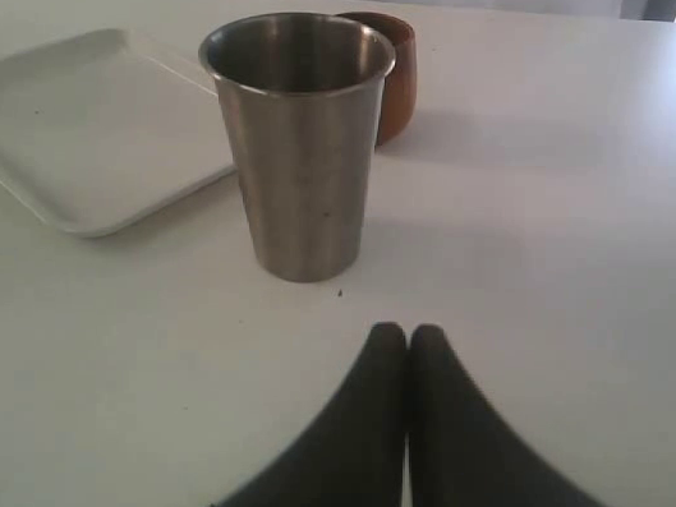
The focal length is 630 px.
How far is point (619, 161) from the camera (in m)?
0.47
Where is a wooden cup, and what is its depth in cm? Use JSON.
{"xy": [400, 95], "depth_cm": 44.2}
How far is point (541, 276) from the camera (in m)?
0.36
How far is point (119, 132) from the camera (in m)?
0.46
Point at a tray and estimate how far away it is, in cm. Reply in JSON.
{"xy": [83, 133], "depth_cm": 45.6}
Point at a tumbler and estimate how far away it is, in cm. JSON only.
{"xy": [302, 147], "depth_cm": 27.5}
